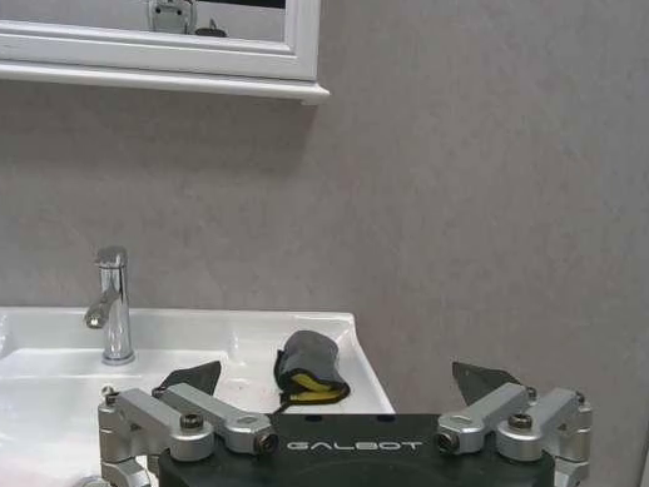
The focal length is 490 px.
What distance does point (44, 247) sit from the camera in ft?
2.681

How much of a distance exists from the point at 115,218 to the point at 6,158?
0.193 metres

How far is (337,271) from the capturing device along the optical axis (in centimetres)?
89.8

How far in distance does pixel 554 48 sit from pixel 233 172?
1.984 feet

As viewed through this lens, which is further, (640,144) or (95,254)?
(640,144)

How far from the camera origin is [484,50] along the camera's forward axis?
0.860 m

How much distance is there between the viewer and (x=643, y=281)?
984 mm

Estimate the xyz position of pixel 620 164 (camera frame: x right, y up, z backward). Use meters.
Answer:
(0.559, 0.149, -0.933)

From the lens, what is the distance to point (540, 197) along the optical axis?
0.925 metres

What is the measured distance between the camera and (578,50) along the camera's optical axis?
0.882m

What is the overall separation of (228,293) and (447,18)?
0.609m

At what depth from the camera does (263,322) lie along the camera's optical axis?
87.3cm

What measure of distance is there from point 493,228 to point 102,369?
0.730m

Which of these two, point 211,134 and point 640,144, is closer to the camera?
point 211,134

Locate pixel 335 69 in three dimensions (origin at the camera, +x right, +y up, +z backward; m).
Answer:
(0.017, 0.293, -0.831)

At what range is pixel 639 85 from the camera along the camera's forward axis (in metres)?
0.909

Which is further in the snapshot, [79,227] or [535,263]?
[535,263]

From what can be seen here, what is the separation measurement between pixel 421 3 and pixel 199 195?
0.495 m

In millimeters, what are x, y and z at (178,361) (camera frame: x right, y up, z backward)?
(-249, -201, -820)

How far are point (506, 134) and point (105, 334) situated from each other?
0.777 m

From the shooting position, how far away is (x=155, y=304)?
863 millimetres
